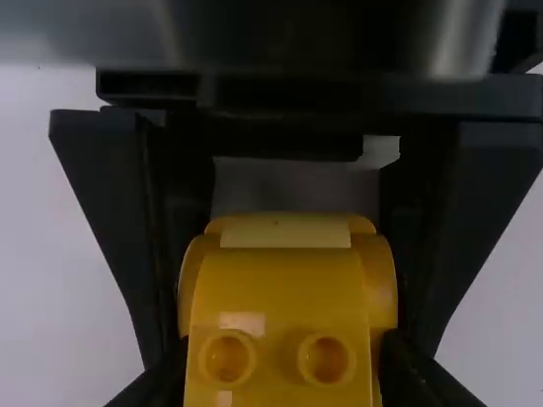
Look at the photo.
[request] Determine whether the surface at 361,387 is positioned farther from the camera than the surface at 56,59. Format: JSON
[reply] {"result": false}
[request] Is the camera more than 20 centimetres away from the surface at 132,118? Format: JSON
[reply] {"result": false}
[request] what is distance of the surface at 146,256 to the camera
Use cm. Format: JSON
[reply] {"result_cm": 8.4}
